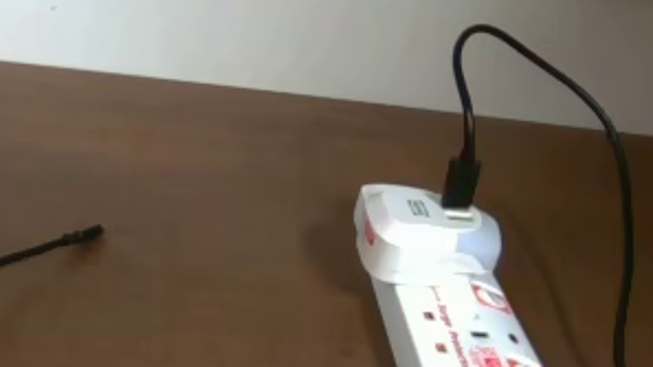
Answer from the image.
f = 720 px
From the lens, the spot at pixel (220,174) is about 49.0 cm away.
From the viewpoint of this photo, the spot at pixel (610,47) is 66.4 cm away.
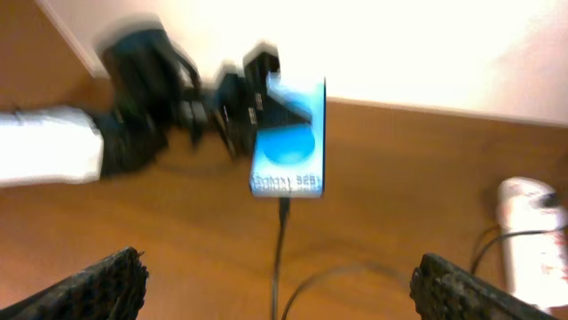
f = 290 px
From the lens, the spot at pixel (102,124) is about 28.7 cm away.
From the viewpoint of this photo, the spot at pixel (508,233) is 45.8 cm away.
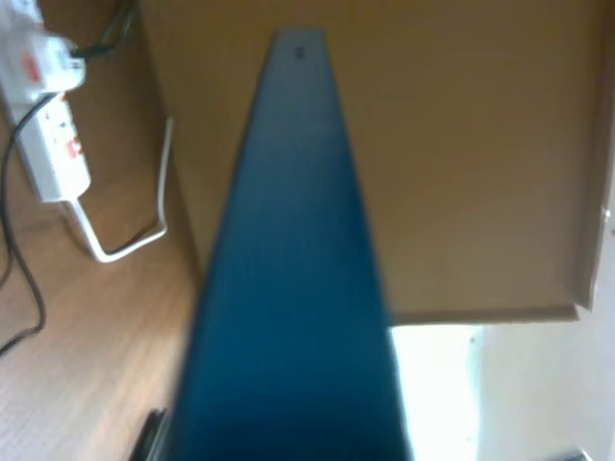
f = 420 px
From the lens, the spot at pixel (475,23) is about 67.8 cm away.
From the viewpoint of this photo, the spot at pixel (541,178) is 76.1 cm away.
